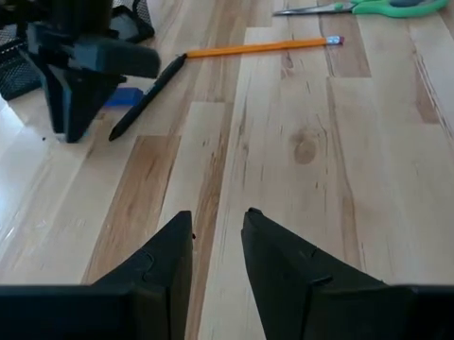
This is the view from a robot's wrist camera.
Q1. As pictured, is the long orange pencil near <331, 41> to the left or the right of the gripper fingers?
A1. right

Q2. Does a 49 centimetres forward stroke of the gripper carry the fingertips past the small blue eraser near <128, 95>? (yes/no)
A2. yes

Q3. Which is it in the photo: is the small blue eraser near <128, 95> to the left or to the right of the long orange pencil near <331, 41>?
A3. left

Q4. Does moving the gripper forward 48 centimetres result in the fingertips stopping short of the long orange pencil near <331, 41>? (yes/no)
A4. no

